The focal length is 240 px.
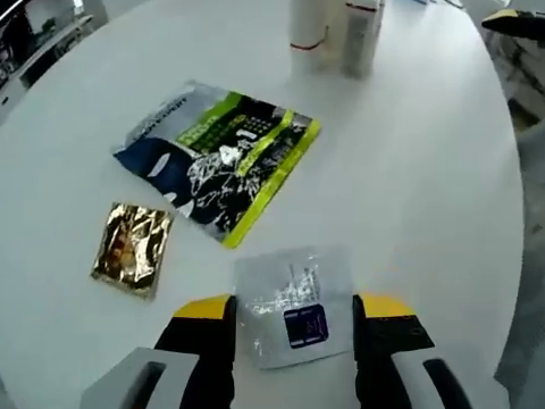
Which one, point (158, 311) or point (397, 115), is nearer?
point (158, 311)

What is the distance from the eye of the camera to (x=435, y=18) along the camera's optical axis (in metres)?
0.36

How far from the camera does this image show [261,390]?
105 millimetres

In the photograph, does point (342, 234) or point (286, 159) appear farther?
point (286, 159)

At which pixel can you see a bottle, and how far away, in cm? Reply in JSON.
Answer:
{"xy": [360, 11], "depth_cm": 14.5}

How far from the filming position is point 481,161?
0.522 ft

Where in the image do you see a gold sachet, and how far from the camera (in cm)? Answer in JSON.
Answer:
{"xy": [133, 247], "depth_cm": 14.7}

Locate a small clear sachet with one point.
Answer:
(290, 295)

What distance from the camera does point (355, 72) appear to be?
0.682 feet

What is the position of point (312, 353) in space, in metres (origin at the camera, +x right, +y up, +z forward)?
(0.021, -0.082, 0.113)

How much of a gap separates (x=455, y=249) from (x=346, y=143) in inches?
4.51

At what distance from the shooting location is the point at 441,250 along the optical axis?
13.0 cm

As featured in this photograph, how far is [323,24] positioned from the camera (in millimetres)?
171

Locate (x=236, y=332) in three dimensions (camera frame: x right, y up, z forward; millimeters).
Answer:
(-21, -72, 121)

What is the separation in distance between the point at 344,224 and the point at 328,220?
10 mm

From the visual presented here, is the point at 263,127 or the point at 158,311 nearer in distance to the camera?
the point at 158,311

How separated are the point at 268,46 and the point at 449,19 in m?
0.59

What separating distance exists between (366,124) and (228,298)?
0.17 meters

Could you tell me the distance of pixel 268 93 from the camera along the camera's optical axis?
20.6cm

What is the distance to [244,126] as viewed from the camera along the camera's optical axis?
0.19 metres
